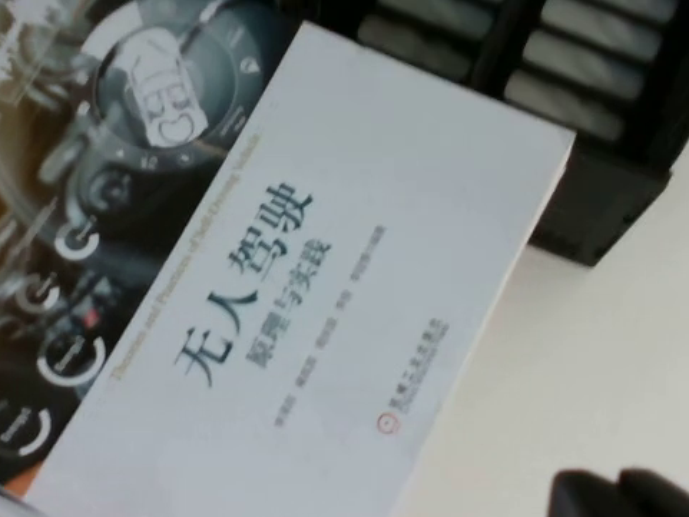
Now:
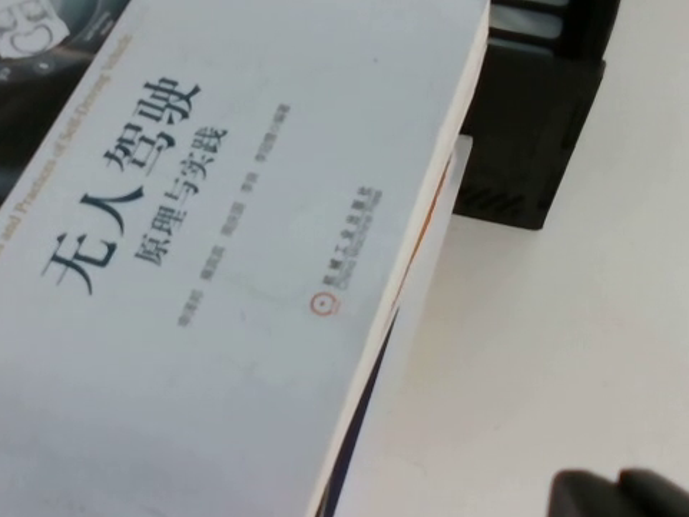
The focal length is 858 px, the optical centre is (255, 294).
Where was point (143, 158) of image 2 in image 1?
[260, 263]
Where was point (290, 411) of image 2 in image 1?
[351, 510]
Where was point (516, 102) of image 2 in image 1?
[592, 188]
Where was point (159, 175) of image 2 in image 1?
[272, 282]
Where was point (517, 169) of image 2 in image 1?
[585, 227]
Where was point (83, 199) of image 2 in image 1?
[210, 297]
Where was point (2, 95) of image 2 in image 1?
[151, 184]
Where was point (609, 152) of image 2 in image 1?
[680, 194]
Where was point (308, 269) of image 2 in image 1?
[379, 390]
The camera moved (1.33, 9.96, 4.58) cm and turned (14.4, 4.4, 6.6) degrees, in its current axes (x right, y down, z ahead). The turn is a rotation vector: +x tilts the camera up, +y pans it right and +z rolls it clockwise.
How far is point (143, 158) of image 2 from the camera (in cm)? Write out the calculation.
Same point in image 1: (260, 263)
Lens distortion: small
Without the rotation = (260, 263) rotated by (-14.4, -4.4, -6.6) degrees = (202, 485)
Shift in y = 485 − 158 = 327 px
Pixels from centre = 485 − 294 = 191 px
Depth = (focal length × move down − pixels from centre × move ahead) / shift = (858 × 9.96 − 191 × 4.58) / 327 = (8545.68 − 874.78) / 327 = 7670.9 / 327 = 23.5 cm
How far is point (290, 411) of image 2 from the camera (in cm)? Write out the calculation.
Same point in image 1: (351, 510)
Lens distortion: small
Without the rotation = (351, 510) rotated by (-14.4, -4.4, -6.6) degrees = (330, 747)
Shift in y = 747 − 411 = 336 px
Pixels from centre = 747 − 294 = 453 px
Depth = (focal length × move down − pixels from centre × move ahead) / shift = (858 × 9.96 − 453 × 4.58) / 336 = (8545.68 − 2074.74) / 336 = 6470.94 / 336 = 19.3 cm
